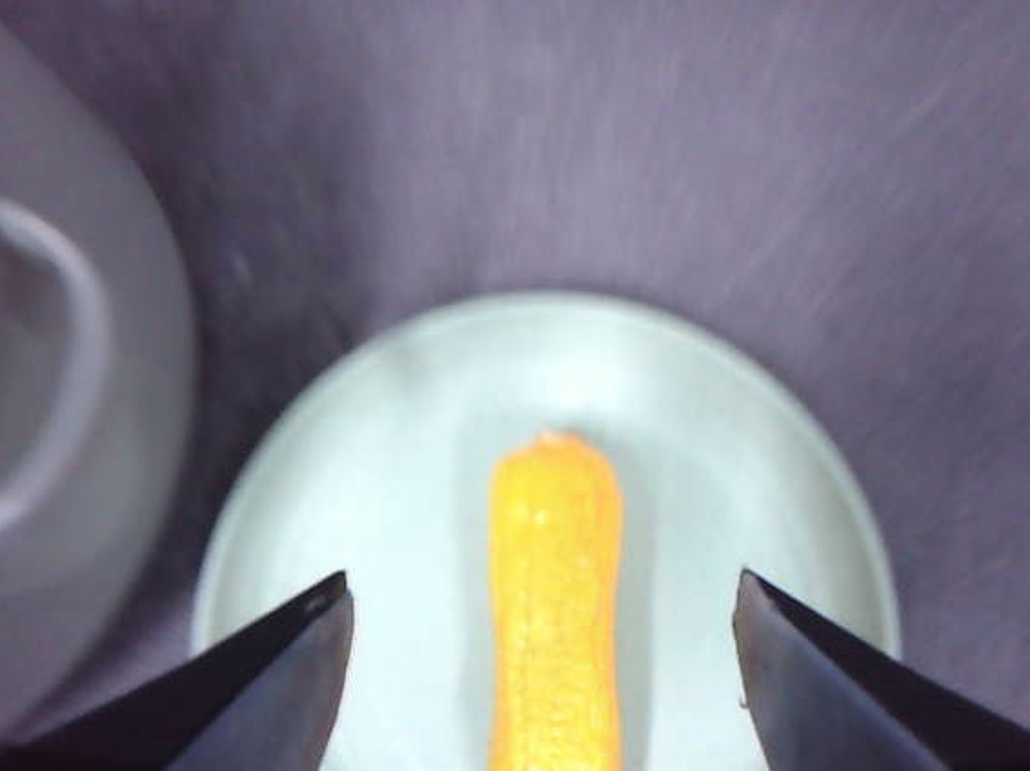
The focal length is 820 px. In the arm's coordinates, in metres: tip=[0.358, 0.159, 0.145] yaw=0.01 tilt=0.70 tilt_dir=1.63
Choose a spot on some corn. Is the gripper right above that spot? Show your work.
Corn: at (555, 619)
Going straight down, the gripper lands at: (553, 639)
Gap right in the image ≈ 0.001 m
Gap up in the image ≈ 0.005 m
Image right, in the arm's axes = (cos(yaw), sin(yaw)) = (cos(0.01), sin(0.01)) = (1.000, 0.010)
Image up, in the arm's axes = (-sin(yaw), cos(yaw)) = (-0.010, 1.000)
Move = gap right * image right + gap up * image up = 0.001 * (1.000, 0.010) + 0.005 * (-0.010, 1.000) = (0.001, 0.005) m
Target = tip + move = (0.358, 0.159) + (0.001, 0.005) = (0.359, 0.164) m
Length of the move = sqrt(0.001^2 + 0.005^2) = 0.005 m
Lined up (within 0.02 m)? 0.005 < 0.02, so yes
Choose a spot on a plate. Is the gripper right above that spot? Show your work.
Plate: at (770, 455)
Going straight down, the gripper lands at: (553, 639)
Gap right in the image ≈ 0.067 m
Gap up in the image ≈ 0.057 m
Image right, in the arm's axes = (cos(yaw), sin(yaw)) = (cos(0.01), sin(0.01)) = (1.000, 0.010)
Image up, in the arm's axes = (-sin(yaw), cos(yaw)) = (-0.010, 1.000)
Move = gap right * image right + gap up * image up = 0.067 * (1.000, 0.010) + 0.057 * (-0.010, 1.000) = (0.066, 0.058) m
Target = tip + move = (0.358, 0.159) + (0.066, 0.058) = (0.424, 0.217) m
Length of the move = sqrt(0.066^2 + 0.058^2) = 0.088 m
Lined up (within 0.02 m)? 0.088 >= 0.02, so no
